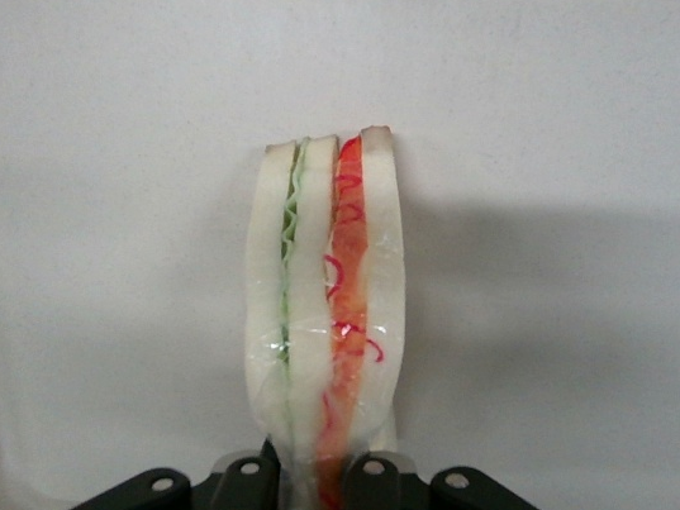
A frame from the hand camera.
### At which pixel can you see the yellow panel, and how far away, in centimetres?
No yellow panel in this image.

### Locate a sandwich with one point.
326,329

